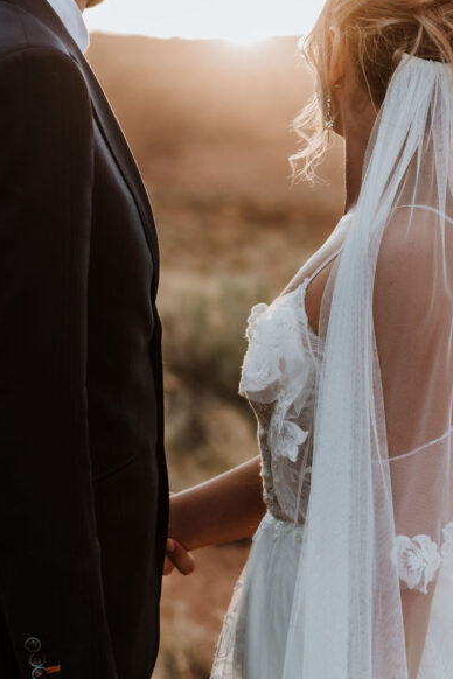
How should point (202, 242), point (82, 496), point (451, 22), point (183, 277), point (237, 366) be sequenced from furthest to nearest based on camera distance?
point (202, 242), point (183, 277), point (237, 366), point (451, 22), point (82, 496)

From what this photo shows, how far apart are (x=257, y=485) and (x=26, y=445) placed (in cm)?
104

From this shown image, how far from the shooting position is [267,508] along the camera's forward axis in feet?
7.61

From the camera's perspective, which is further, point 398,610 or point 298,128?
point 298,128

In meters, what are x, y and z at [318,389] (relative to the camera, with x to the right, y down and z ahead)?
(0.17, 0.09, 1.99)

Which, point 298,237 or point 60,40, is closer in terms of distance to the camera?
point 60,40

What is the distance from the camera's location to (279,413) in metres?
2.13

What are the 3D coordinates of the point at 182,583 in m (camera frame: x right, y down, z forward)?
(-0.26, 1.48, 6.47)

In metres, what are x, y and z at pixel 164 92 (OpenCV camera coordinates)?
(-2.16, -8.54, 36.62)

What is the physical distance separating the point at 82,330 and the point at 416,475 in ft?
2.17

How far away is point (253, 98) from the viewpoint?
3747 cm

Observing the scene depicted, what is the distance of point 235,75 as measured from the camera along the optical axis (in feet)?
127

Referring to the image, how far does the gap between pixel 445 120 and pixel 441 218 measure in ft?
0.70

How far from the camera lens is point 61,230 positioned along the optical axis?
1.55 m

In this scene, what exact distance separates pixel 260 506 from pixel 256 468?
9cm

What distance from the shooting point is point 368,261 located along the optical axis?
1.84m

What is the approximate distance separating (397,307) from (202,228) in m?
22.9

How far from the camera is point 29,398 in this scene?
1539mm

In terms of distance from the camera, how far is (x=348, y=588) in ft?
5.93

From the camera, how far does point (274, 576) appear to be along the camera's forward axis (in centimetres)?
225

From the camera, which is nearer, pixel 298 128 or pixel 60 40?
pixel 60 40

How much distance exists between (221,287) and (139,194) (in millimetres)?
9195

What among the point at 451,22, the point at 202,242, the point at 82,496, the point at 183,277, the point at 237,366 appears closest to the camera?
the point at 82,496
